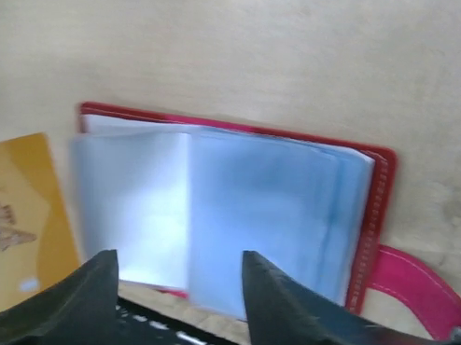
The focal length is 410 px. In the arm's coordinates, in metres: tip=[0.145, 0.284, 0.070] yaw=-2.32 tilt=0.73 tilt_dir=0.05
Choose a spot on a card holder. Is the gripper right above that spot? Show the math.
Card holder: at (379, 206)
Going straight down, the gripper lands at: (240, 218)
Gap right in the image ≈ 0.057 m
Gap up in the image ≈ 0.016 m
Image right, in the arm's axes = (cos(yaw), sin(yaw)) = (cos(-2.32), sin(-2.32)) = (-0.681, -0.732)
Image up, in the arm's axes = (-sin(yaw), cos(yaw)) = (0.732, -0.681)
Move = gap right * image right + gap up * image up = 0.057 * (-0.681, -0.732) + 0.016 * (0.732, -0.681) = (-0.027, -0.053) m
Goal = tip + move = (0.145, 0.284) + (-0.027, -0.053) = (0.118, 0.231) m
Length of the move = sqrt((-0.027)^2 + (-0.053)^2) = 0.059 m
Lined up (within 0.02 m)? 0.059 >= 0.02, so no
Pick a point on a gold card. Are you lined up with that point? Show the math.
Gold card: at (1, 215)
Going straight down, the gripper lands at: (240, 218)
Gap right in the image ≈ -0.080 m
Gap up in the image ≈ 0.007 m
Image right, in the arm's axes = (cos(yaw), sin(yaw)) = (cos(-2.32), sin(-2.32)) = (-0.681, -0.732)
Image up, in the arm's axes = (-sin(yaw), cos(yaw)) = (0.732, -0.681)
Move = gap right * image right + gap up * image up = -0.080 * (-0.681, -0.732) + 0.007 * (0.732, -0.681) = (0.060, 0.054) m
Goal = tip + move = (0.145, 0.284) + (0.060, 0.054) = (0.205, 0.338) m
Length of the move = sqrt(0.060^2 + 0.054^2) = 0.081 m
Lined up (within 0.02 m)? 0.081 >= 0.02, so no
